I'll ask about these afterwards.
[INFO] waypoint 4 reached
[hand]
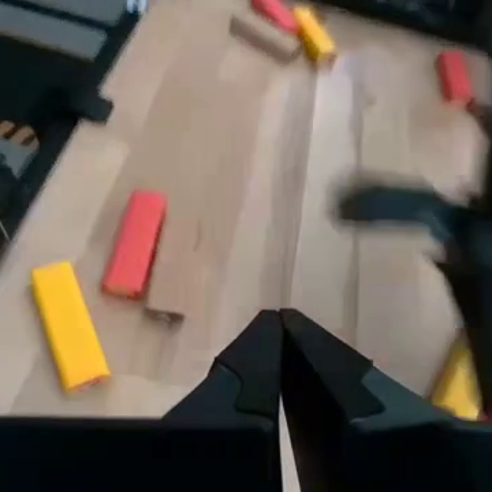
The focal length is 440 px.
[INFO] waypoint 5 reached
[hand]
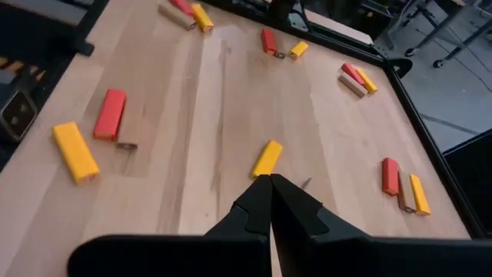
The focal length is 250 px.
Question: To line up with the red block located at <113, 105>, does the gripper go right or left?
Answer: left

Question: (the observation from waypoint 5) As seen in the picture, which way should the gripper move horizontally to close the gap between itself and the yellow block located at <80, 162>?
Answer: left

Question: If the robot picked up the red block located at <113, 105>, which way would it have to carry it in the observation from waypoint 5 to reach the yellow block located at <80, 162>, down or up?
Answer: down

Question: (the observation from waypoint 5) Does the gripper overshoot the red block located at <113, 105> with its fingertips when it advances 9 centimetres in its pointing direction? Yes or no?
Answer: No

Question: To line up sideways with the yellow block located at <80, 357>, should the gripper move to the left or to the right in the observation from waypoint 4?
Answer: left

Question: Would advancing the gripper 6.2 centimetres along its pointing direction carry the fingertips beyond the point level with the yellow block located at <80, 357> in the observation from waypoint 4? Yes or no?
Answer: No

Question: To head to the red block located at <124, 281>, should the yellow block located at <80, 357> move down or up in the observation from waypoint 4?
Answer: up

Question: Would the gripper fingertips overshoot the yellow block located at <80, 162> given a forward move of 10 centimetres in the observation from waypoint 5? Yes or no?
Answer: No

